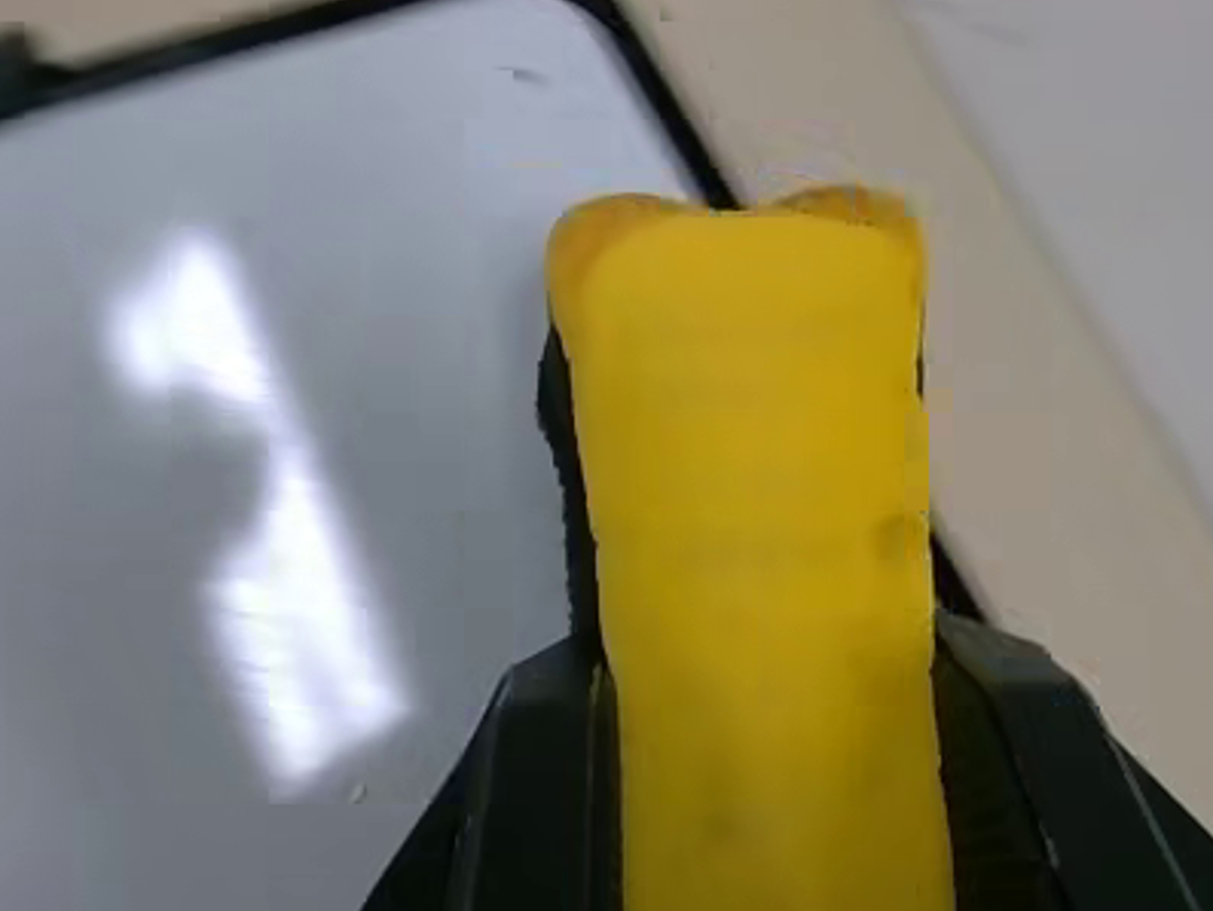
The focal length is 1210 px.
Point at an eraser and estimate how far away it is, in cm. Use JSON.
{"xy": [759, 713], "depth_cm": 8.7}
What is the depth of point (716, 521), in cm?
9.1
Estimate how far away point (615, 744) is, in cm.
8.8
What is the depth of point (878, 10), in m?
0.153
